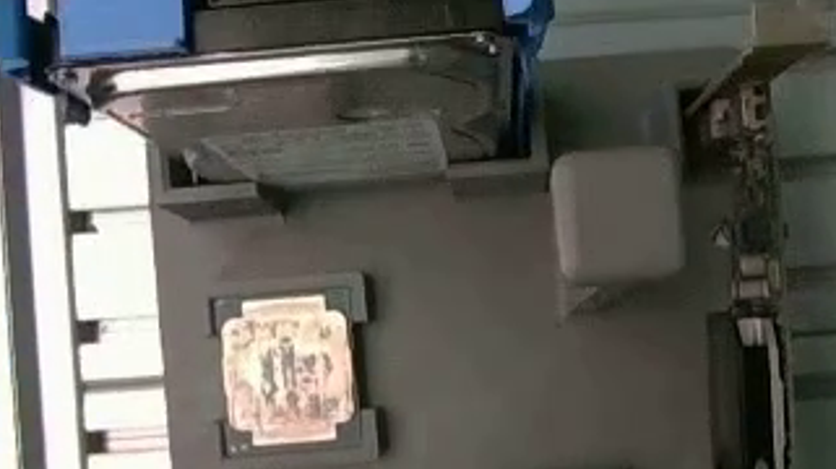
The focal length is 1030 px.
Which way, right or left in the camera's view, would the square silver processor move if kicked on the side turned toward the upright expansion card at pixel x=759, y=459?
Left

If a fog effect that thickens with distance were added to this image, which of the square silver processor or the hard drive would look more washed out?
The square silver processor

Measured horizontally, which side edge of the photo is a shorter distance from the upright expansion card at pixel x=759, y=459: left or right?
Right

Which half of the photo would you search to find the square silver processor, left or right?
Left

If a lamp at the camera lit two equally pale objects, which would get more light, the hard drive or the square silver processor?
The hard drive

